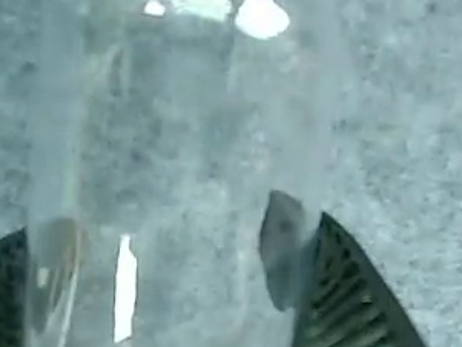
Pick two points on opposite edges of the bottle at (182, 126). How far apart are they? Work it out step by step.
Actual span ≈ 5.3 cm
Edge pixels: (36, 113), (327, 140)
Span in the image = √((327 − 36)² + (140 − 113)²) = 292 px
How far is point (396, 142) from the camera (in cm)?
13.4
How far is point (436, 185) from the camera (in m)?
0.14
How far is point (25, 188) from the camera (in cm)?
11.8
